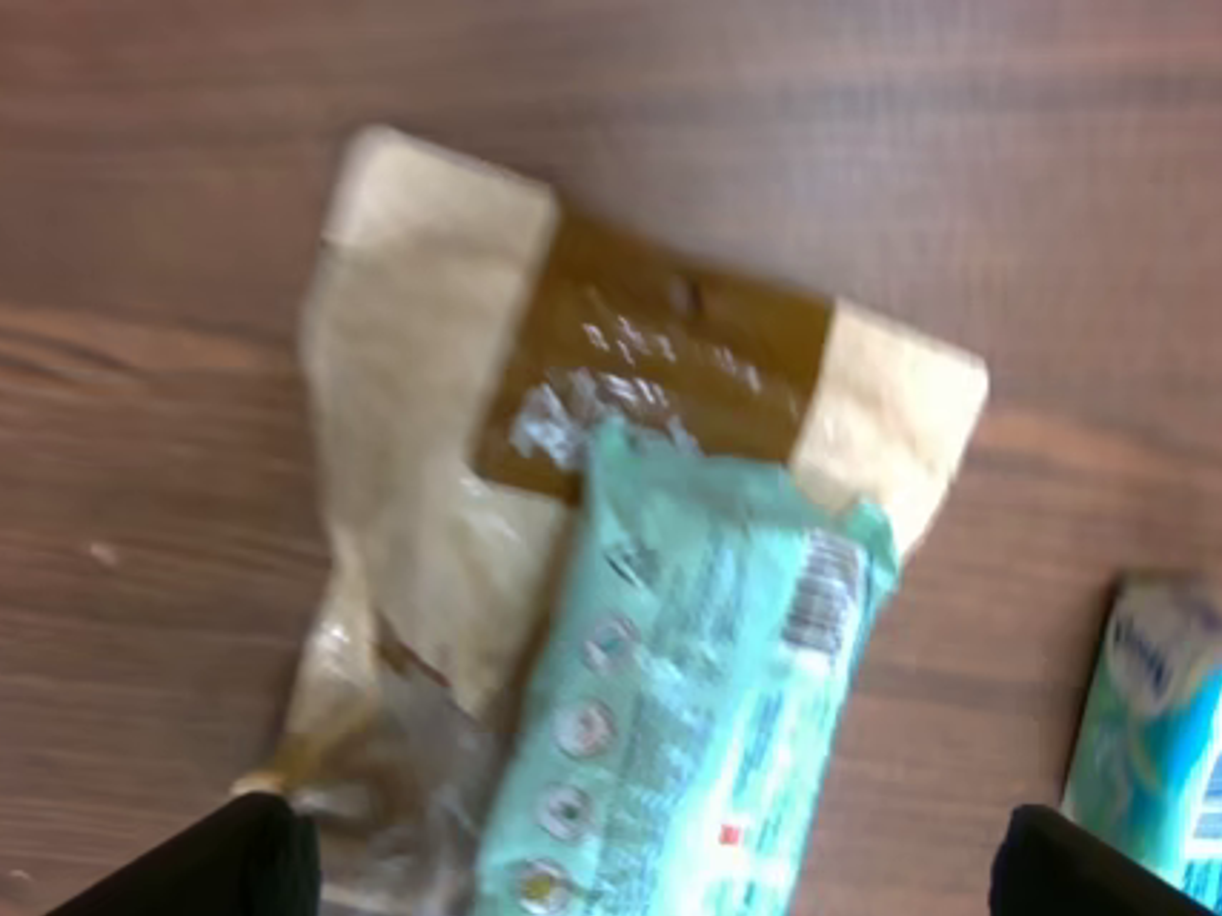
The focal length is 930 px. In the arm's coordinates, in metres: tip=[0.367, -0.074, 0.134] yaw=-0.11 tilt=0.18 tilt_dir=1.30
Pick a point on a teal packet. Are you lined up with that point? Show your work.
Teal packet: at (728, 585)
Spot straight below the gripper: (626, 556)
Gap right in the image ≈ 0.022 m
Gap up in the image ≈ -0.008 m
Image right, in the arm's axes = (cos(yaw), sin(yaw)) = (cos(-0.11), sin(-0.11)) = (0.994, -0.110)
Image up, in the arm's axes = (-sin(yaw), cos(yaw)) = (0.110, 0.994)
Move = gap right × image right + gap up × image up = 0.022 × (0.994, -0.110) + (-0.008) × (0.110, 0.994) = (0.021, -0.010) m
New position = tip + move = (0.367, -0.074) + (0.021, -0.010) = (0.388, -0.084) m
Distance to move = √(0.021² + (-0.010)²) = 0.023 m
Lined up (within 0.02 m)? 0.023 ≥ 0.02, so no
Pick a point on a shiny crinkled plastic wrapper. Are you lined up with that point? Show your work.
Shiny crinkled plastic wrapper: at (510, 324)
Spot straight below the gripper: (626, 556)
Gap right in the image ≈ -0.024 m
Gap up in the image ≈ 0.045 m
Image right, in the arm's axes = (cos(yaw), sin(yaw)) = (cos(-0.11), sin(-0.11)) = (0.994, -0.110)
Image up, in the arm's axes = (-sin(yaw), cos(yaw)) = (0.110, 0.994)
Move = gap right × image right + gap up × image up = -0.024 × (0.994, -0.110) + 0.045 × (0.110, 0.994) = (-0.019, 0.047) m
New position = tip + move = (0.367, -0.074) + (-0.019, 0.047) = (0.348, -0.027) m
Distance to move = √((-0.019)² + 0.047²) = 0.051 m
Lined up (within 0.02 m)? 0.051 ≥ 0.02, so no
